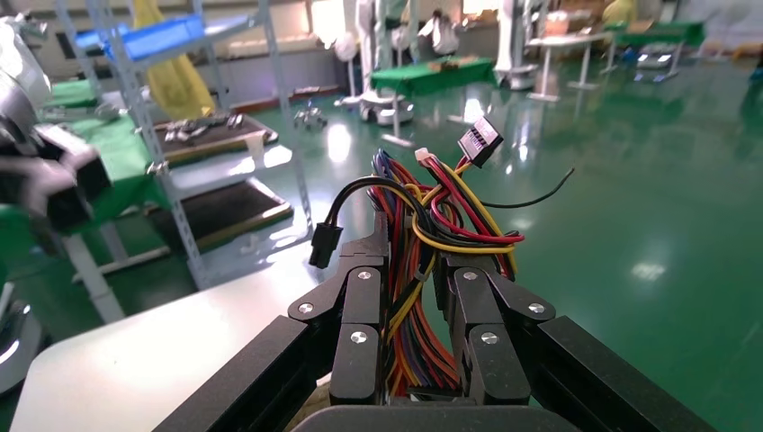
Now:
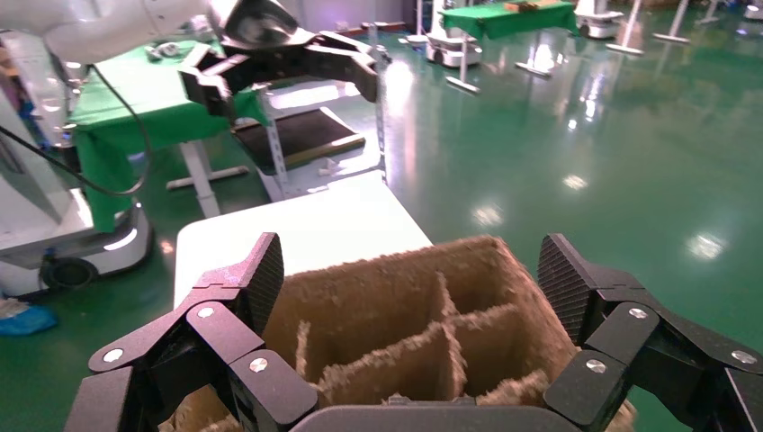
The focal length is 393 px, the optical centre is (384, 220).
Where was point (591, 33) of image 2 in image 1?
[513, 85]
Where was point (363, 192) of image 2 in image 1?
[275, 279]
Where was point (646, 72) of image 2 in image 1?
[566, 116]
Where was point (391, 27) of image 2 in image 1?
[326, 91]
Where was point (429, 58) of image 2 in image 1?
[363, 118]
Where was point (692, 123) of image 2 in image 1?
[614, 160]
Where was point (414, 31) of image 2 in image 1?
[348, 94]
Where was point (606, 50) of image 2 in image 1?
[528, 100]
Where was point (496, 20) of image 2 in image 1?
[420, 79]
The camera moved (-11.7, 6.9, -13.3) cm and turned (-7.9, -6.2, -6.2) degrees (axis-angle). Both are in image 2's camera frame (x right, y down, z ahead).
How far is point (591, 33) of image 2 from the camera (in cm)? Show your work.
Same point in image 1: (513, 85)
Lens distortion: small
With the camera's turn undone = (513, 85) rotated by (7.9, 6.2, 6.2) degrees = (590, 32)
Shift in x = 590 - 591 = -1 px, too small to triangulate
Depth by eye ~ 591.1 cm
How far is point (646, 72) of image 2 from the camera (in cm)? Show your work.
Same point in image 1: (566, 116)
Lens distortion: small
With the camera's turn undone = (566, 116) rotated by (7.9, 6.2, 6.2) degrees = (645, 72)
Shift in x = 645 - 646 = -1 px, too small to triangulate
Depth by eye ~ 437.6 cm
